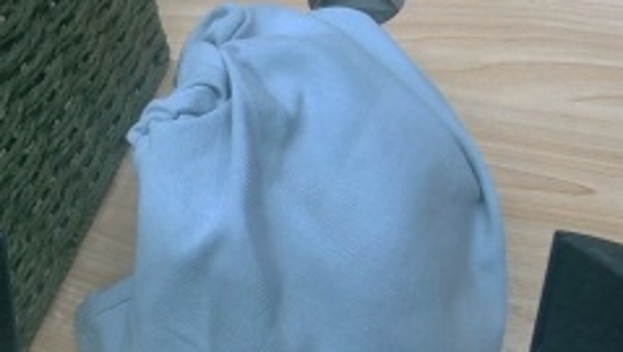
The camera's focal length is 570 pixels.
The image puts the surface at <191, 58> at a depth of 17.1cm.
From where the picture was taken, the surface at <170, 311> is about 13.1cm away.
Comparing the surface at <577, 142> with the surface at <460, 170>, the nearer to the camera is the surface at <460, 170>.
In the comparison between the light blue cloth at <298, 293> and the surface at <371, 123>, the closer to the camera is the light blue cloth at <298, 293>.
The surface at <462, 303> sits 16.4cm from the camera.
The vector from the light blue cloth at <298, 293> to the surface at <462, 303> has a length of 5.5cm.
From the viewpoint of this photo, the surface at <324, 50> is 17.8cm away.
